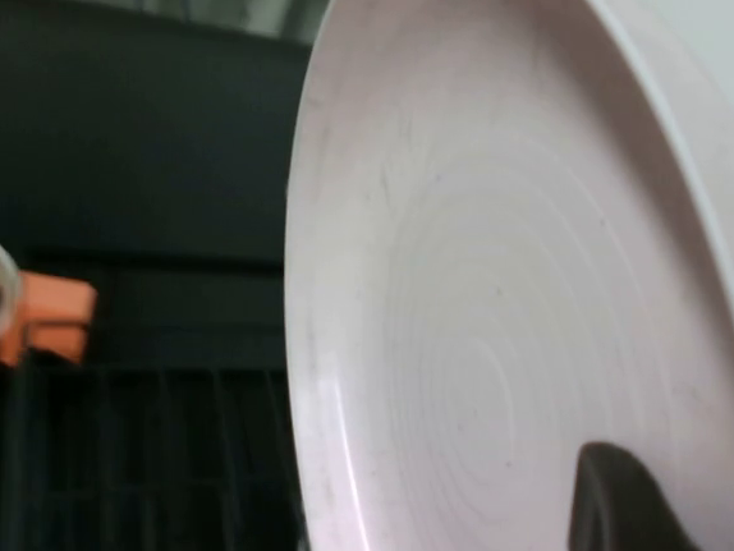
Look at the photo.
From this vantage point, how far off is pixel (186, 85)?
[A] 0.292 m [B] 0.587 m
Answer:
[B] 0.587 m
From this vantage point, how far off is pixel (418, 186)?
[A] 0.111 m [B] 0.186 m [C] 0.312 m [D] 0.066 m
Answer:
[B] 0.186 m
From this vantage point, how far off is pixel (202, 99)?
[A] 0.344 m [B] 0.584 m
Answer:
[B] 0.584 m
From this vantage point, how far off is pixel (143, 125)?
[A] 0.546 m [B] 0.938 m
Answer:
[A] 0.546 m
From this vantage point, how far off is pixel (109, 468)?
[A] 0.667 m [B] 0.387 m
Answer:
[B] 0.387 m
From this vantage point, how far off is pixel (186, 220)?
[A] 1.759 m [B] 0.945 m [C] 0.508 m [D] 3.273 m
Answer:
[C] 0.508 m
